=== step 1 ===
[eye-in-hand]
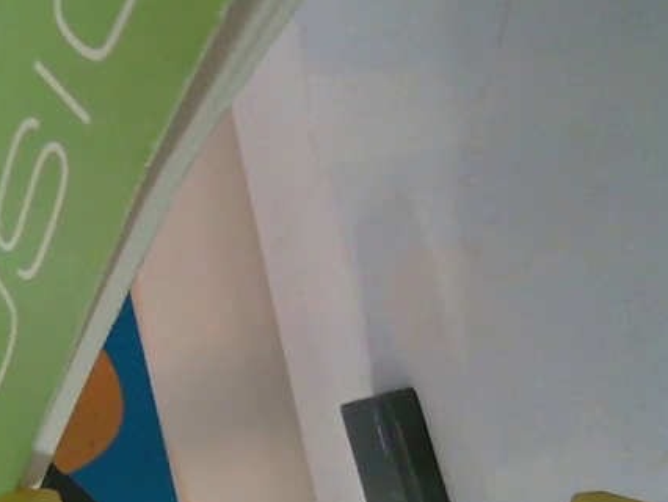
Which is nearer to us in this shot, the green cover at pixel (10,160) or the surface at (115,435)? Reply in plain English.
Weighing the green cover at pixel (10,160) against the surface at (115,435) for camera distance, the nearer is the green cover at pixel (10,160).

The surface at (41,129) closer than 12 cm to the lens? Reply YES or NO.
YES

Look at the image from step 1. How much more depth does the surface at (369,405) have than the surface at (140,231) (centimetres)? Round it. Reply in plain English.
The surface at (369,405) is farther from the camera than the surface at (140,231) by 31 cm.

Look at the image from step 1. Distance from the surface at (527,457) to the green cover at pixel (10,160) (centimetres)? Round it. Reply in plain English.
From the green cover at pixel (10,160) to the surface at (527,457) it is 27 cm.

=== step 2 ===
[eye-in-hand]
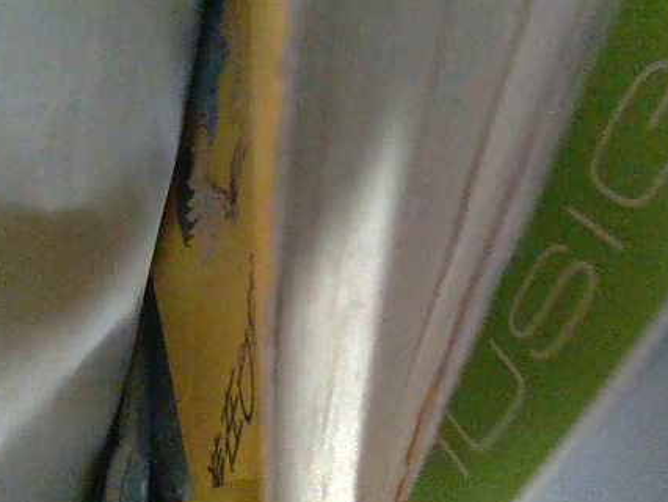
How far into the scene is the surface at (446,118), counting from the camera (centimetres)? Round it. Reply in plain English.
The distance between the lens and the surface at (446,118) is 6 cm.

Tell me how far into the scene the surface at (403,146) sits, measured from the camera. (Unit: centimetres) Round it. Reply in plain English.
Seen from the camera, the surface at (403,146) lies at a depth of 5 cm.

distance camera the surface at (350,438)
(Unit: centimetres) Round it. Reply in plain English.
From the viewpoint of this photo, the surface at (350,438) is 6 cm away.

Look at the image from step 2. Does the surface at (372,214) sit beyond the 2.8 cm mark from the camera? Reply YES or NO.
YES

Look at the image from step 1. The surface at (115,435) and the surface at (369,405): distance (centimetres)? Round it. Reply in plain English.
Measured in 3D, the distance from the surface at (115,435) to the surface at (369,405) is 34 cm.

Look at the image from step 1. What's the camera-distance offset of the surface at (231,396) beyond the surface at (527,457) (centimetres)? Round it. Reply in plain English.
The extra depth of the surface at (231,396) over the surface at (527,457) is 37 cm.

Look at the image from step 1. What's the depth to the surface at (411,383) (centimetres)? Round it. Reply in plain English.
The camera is separated from the surface at (411,383) by 38 cm.

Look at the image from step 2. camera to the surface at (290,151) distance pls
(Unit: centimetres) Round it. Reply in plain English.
The scene depth at the surface at (290,151) is 5 cm.

